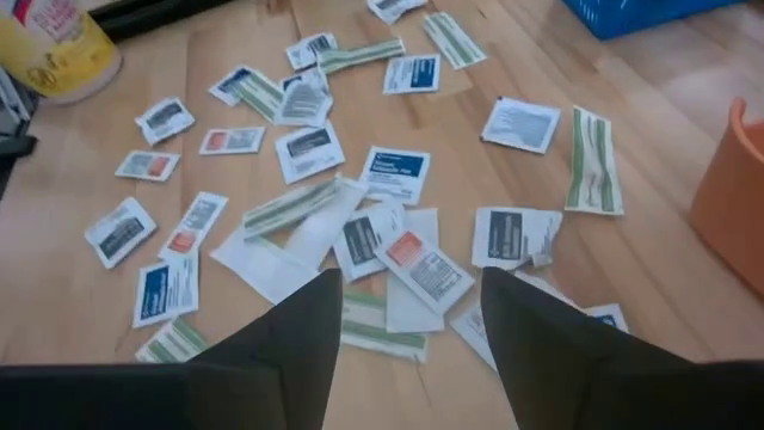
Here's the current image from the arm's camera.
The side-to-side move that centers the gripper on the orange bin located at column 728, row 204 is 165 millimetres right.
Only counting the approach direction, the orange bin is forward of the fingertip plane by 86 millimetres.
